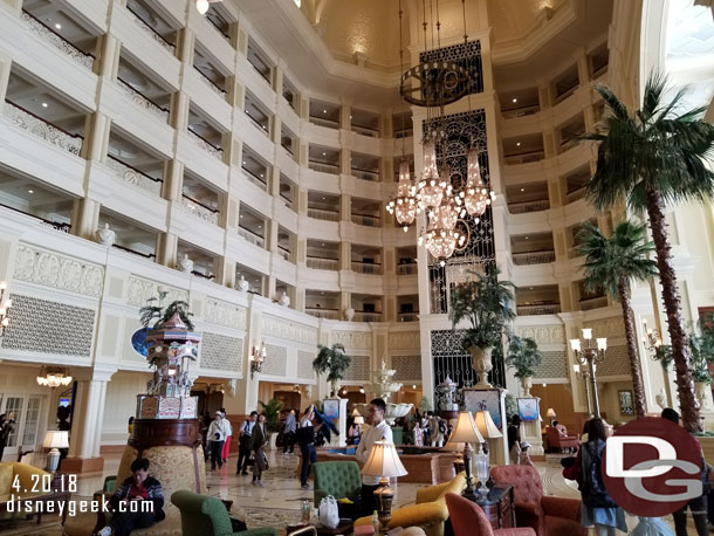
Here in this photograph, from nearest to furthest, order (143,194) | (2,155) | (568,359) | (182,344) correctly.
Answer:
(182,344) → (2,155) → (143,194) → (568,359)

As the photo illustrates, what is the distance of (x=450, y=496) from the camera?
3762 mm

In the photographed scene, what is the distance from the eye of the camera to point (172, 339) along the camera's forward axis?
6312 millimetres

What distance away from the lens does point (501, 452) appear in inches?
405

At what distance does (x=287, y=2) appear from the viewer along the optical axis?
18.0m

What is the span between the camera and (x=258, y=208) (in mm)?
17766

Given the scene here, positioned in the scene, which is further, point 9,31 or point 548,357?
point 548,357

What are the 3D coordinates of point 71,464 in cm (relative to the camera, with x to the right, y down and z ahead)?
(-554, 381, 973)

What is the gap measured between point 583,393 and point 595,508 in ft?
54.5

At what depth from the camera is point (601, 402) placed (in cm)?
1905

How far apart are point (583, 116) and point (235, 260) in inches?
603

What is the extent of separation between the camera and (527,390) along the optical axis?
636 inches

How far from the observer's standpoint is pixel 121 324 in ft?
36.3

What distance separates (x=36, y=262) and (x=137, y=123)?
4.90m

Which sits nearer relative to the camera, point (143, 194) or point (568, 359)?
point (143, 194)

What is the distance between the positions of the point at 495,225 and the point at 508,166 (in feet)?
13.8

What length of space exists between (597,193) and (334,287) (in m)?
14.1

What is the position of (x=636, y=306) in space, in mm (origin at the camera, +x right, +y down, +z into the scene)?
(8582, 1169, 15375)

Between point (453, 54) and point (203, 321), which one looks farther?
point (453, 54)

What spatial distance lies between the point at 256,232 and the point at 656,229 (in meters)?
16.3

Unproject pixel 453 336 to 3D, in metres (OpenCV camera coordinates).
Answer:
(3.71, 2.63, 19.23)

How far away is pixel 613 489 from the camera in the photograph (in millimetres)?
2145

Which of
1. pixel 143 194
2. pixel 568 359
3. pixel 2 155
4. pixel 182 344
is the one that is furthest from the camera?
pixel 568 359
